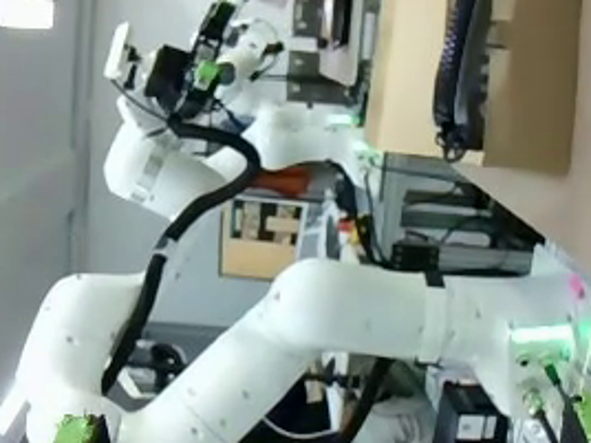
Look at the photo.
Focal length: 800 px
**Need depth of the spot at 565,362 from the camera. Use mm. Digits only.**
951

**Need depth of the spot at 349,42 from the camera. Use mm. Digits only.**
2491

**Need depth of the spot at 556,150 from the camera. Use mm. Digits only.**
713

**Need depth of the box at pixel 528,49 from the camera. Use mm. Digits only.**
696

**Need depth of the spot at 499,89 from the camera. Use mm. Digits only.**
699

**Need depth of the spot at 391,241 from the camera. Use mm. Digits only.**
2502

